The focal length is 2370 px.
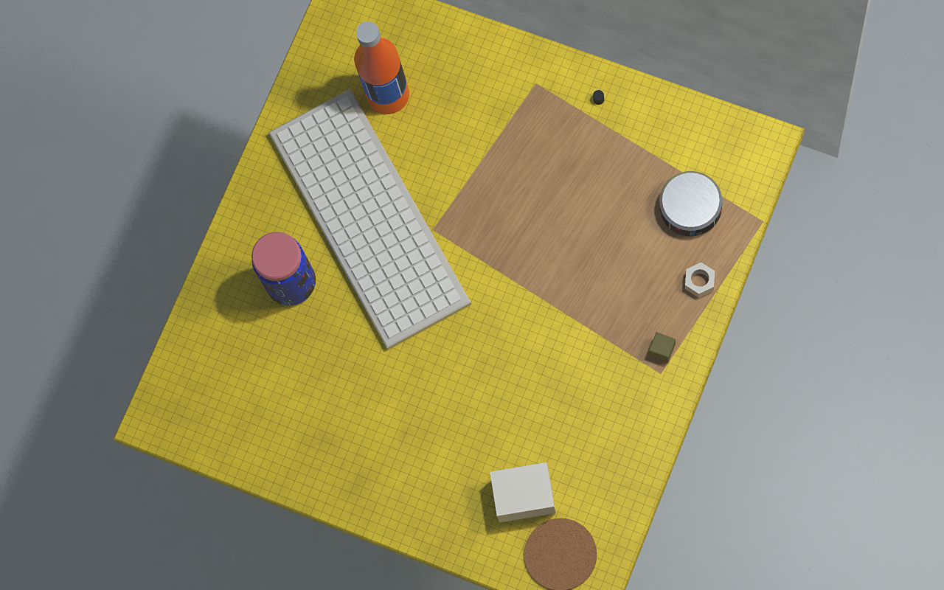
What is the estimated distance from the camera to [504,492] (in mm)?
3102

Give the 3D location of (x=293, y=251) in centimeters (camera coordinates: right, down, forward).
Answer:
(-23.6, -5.7, 312.9)

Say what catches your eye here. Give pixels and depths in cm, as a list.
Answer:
- jar [283, 268]: 312.4 cm
- cap [598, 97]: 327.2 cm

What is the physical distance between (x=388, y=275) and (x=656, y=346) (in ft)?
1.244

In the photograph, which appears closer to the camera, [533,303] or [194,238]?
[533,303]

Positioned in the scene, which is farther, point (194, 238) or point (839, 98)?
point (194, 238)

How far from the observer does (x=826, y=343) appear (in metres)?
3.986

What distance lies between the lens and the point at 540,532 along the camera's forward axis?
3.129 metres

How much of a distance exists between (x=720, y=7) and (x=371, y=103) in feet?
2.152

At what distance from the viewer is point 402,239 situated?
3.242 metres

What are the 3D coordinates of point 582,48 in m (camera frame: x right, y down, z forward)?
(0.189, -0.424, 4.062)

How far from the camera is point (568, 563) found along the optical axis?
10.217 feet

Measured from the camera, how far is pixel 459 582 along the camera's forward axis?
3.928m

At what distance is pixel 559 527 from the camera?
10.262 feet

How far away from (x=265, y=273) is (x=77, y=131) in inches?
46.94

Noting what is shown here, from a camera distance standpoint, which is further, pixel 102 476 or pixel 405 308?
pixel 102 476

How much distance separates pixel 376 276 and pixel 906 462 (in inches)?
44.74

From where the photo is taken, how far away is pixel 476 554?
313.2cm
